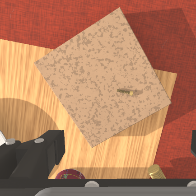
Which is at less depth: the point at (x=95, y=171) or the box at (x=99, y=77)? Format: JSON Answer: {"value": "box at (x=99, y=77)"}
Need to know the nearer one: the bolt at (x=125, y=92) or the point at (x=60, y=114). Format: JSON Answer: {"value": "bolt at (x=125, y=92)"}
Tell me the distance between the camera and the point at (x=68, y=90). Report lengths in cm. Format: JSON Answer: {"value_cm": 24}
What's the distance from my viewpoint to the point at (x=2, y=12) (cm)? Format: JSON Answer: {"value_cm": 26}
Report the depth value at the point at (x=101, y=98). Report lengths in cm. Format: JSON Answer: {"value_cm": 24}
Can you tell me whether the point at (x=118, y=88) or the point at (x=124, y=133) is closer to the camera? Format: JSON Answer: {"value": "point at (x=118, y=88)"}
